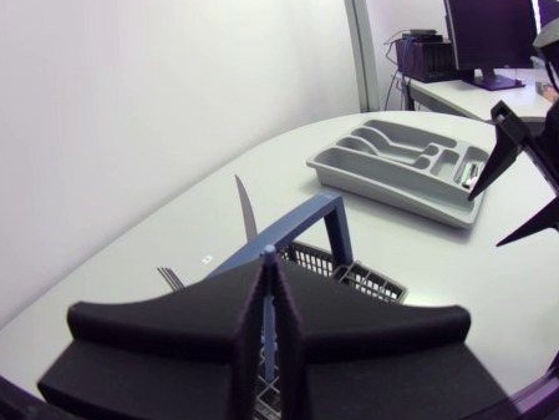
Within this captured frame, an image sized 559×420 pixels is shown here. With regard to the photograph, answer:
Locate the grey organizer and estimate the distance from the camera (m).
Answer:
[405, 200], 0.452 m

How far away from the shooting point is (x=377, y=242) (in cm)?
44.3

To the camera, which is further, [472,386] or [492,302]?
[492,302]

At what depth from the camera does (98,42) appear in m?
0.447

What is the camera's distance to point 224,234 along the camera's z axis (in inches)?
21.26

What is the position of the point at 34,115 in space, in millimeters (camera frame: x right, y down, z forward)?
(-503, -184, 391)

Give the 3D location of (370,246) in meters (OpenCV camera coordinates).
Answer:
(0.148, 0.060, 0.441)

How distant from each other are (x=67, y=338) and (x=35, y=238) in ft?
0.807

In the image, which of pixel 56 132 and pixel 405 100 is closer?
pixel 56 132

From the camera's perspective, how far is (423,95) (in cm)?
113.5

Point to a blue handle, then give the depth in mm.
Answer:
(303, 226), 190 mm

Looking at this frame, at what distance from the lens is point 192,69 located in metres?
0.650

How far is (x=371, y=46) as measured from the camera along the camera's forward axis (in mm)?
801

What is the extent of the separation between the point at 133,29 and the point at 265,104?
489 millimetres

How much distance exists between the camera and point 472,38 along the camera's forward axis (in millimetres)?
817

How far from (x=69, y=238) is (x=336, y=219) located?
2.007 feet

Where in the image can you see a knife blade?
(247, 217)

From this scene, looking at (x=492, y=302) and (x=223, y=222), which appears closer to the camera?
(x=492, y=302)

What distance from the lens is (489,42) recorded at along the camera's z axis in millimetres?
822

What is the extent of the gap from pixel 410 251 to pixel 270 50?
761mm
